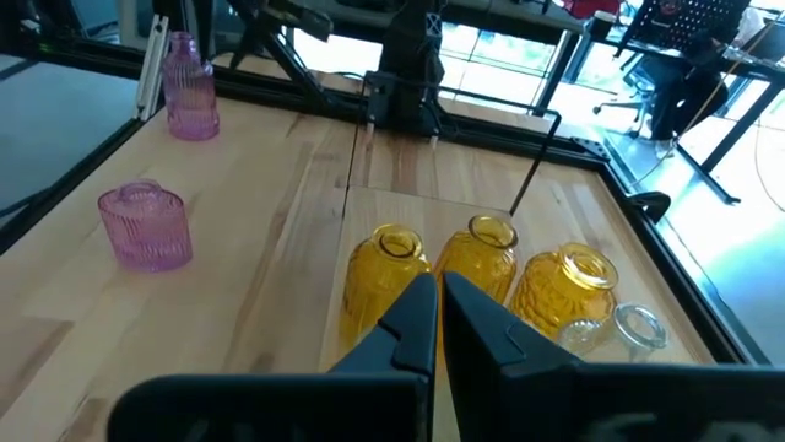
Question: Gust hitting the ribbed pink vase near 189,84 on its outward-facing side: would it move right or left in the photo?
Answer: right

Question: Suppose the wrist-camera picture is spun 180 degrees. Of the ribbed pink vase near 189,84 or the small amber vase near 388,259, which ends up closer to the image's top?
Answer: the small amber vase

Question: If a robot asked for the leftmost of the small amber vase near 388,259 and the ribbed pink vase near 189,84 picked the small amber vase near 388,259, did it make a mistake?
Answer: yes

